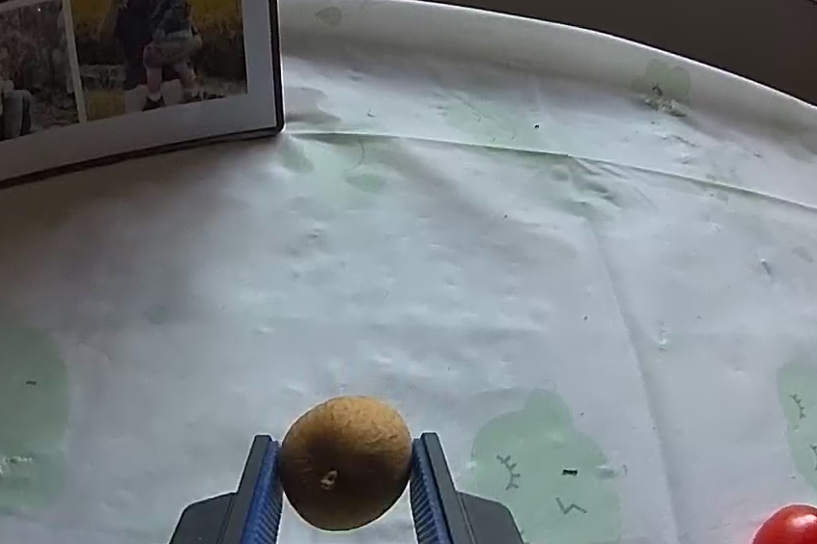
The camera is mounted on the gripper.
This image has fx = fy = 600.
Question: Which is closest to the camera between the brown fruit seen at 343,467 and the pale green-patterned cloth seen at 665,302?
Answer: the brown fruit

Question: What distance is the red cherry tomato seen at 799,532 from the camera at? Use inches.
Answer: 4.6 inches

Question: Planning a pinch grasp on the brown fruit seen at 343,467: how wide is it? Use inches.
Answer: 1.0 inches

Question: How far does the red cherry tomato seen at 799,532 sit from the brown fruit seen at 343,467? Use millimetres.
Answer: 128 millimetres

